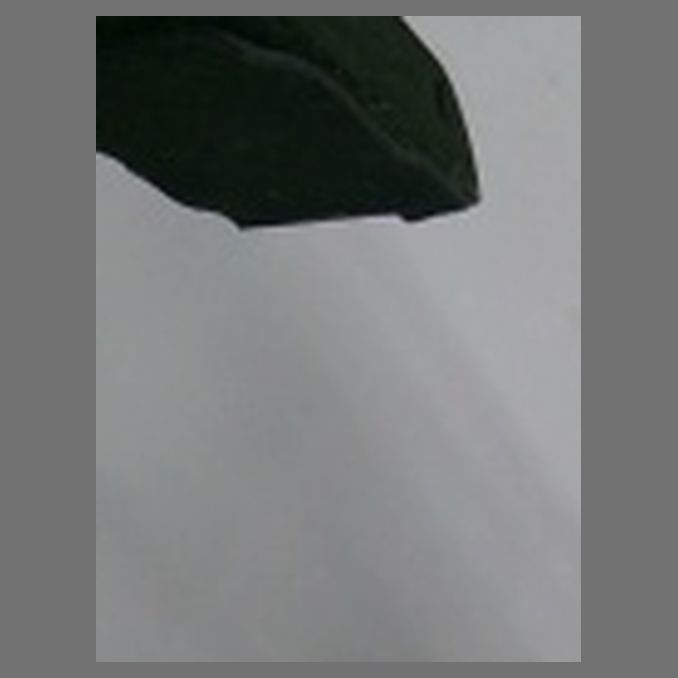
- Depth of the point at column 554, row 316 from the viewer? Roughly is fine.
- Approximately 0.30 m
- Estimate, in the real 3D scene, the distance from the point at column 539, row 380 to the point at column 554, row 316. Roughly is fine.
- Approximately 0.02 m
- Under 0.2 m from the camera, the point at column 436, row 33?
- No
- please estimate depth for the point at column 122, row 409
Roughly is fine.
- Approximately 0.24 m
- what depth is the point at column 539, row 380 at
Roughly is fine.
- Approximately 0.30 m
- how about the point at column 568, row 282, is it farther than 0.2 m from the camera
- Yes
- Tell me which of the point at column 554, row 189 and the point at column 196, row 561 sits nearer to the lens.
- The point at column 196, row 561
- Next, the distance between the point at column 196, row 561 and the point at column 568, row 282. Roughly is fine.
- Approximately 0.13 m
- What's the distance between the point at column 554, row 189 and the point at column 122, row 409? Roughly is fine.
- Approximately 0.14 m
